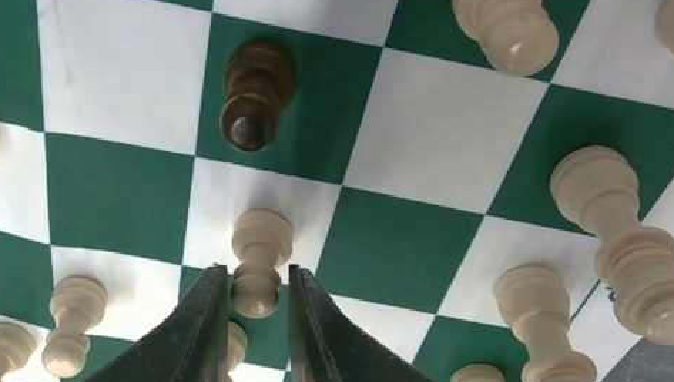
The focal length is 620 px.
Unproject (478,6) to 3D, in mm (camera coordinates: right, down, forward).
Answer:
(25, -34, 117)

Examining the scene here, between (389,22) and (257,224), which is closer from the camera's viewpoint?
(389,22)

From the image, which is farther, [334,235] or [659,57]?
[334,235]

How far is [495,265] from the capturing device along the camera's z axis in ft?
0.555

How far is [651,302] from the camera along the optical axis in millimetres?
114

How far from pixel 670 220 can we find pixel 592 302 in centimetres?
3.1

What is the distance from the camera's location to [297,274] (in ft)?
0.447

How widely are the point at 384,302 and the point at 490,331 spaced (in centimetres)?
3.3

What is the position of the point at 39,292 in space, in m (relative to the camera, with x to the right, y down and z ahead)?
(-0.090, 0.031, 0.175)

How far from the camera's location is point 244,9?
0.128 meters

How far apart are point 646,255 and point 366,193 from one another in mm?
62

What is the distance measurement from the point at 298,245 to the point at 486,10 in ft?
0.258

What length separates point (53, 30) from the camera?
0.423ft

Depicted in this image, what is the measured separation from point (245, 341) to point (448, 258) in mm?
67

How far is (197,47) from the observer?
0.434 feet

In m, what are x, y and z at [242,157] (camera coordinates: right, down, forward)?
(-0.023, -0.008, 0.149)

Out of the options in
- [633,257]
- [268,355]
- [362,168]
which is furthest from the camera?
[268,355]

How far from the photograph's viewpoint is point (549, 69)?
137mm

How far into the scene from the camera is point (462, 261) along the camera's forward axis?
0.552 feet

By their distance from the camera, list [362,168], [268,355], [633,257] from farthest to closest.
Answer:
1. [268,355]
2. [362,168]
3. [633,257]

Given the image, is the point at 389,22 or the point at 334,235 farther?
the point at 334,235

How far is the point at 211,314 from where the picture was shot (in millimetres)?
110

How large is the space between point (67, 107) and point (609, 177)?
123 mm
